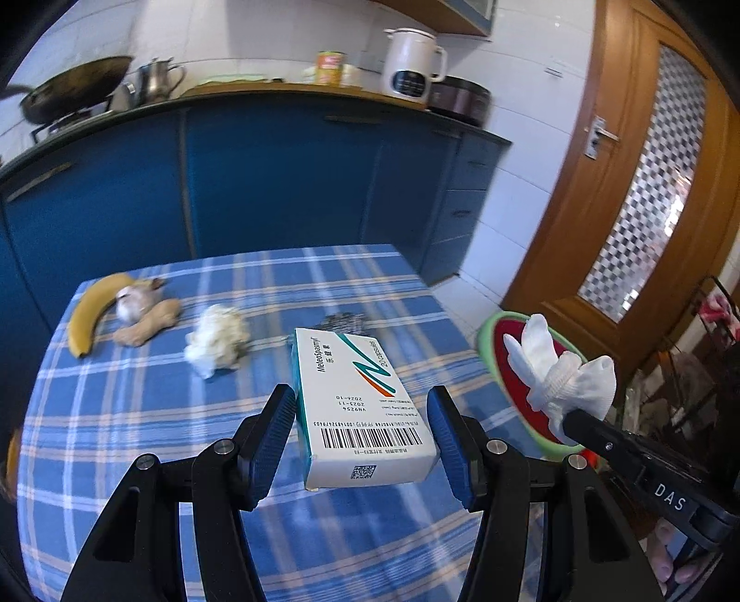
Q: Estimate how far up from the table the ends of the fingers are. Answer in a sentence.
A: The tips are 11.1 cm up.
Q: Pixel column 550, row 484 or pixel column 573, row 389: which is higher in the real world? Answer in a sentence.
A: It's pixel column 550, row 484.
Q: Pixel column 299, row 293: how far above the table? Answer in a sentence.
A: It's 0.0 cm up.
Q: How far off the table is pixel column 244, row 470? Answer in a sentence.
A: Its height is 14.0 cm.
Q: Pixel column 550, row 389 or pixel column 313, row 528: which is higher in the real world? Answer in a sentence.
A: It's pixel column 550, row 389.
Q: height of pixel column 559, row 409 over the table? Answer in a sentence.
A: It's 10.6 cm up.
